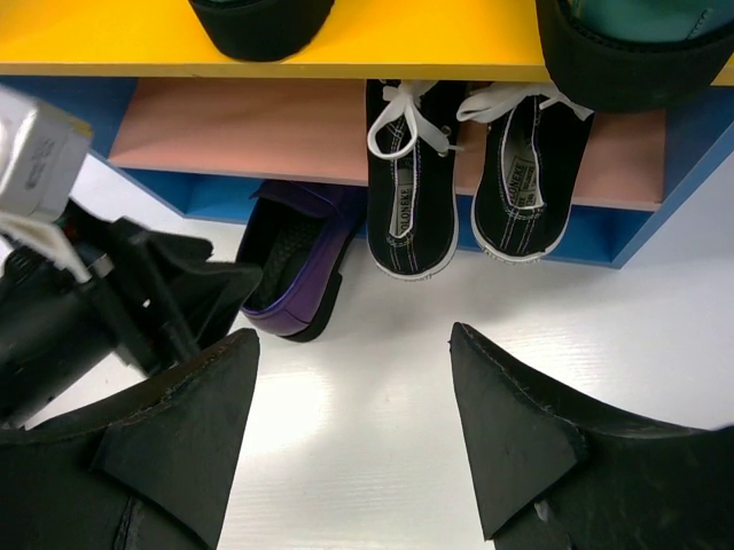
Would you say the purple shoe seen at [279, 235] is left or right of the gripper? left
By how much, and which way, is the white shoelace seen at [404, 97] off to the side of the gripper? right: 3 cm
How much does the wrist need to advance for the fingertips to be even with the purple shoe seen at [279, 235]? 26 cm
Fingertips to the yellow board seen at [371, 39]: how far? 17 cm
